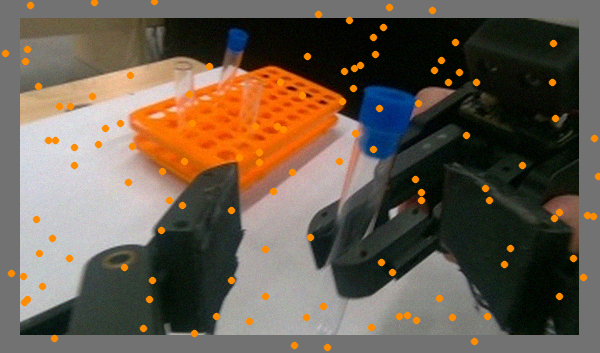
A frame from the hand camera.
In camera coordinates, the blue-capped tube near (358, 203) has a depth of 5 inches.
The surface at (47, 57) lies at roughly 76 inches from the camera.
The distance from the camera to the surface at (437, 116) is 7 inches.
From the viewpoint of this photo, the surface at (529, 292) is 3 inches away.
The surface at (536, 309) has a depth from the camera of 3 inches.
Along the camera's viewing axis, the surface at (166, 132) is 13 inches out.
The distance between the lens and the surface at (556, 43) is 5 inches.
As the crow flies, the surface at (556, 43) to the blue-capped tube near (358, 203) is 3 inches.
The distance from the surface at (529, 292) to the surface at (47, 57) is 94 inches.
